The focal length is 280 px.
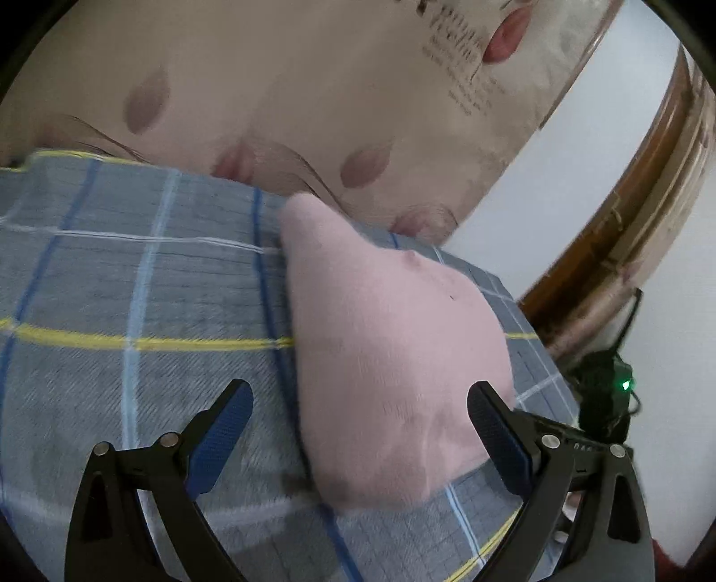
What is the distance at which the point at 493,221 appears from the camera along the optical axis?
0.485 meters

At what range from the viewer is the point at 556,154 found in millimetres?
383

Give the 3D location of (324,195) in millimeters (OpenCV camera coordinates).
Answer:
(-44, -139, 339)

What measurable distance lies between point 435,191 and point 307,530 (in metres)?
0.430

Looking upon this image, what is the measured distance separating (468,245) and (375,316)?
1.457 ft

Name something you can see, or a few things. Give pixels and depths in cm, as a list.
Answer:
- folded pink knit garment (385,358): 13.4 cm
- grey plaid cover (134,291): 14.9 cm

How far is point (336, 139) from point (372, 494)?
326 millimetres

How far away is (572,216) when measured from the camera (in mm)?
559

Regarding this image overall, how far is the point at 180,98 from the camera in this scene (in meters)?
0.183

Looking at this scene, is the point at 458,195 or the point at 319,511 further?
the point at 458,195

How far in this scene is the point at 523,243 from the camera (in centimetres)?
57.4

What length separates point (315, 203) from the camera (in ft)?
0.764

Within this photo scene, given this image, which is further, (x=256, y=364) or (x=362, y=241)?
(x=362, y=241)

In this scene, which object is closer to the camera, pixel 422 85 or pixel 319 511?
pixel 319 511

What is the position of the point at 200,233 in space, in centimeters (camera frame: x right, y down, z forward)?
(-14.7, -6.4, 22.1)

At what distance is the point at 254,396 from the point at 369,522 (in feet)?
0.355

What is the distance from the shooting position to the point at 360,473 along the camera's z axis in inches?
4.29

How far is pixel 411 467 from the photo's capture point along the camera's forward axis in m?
0.106
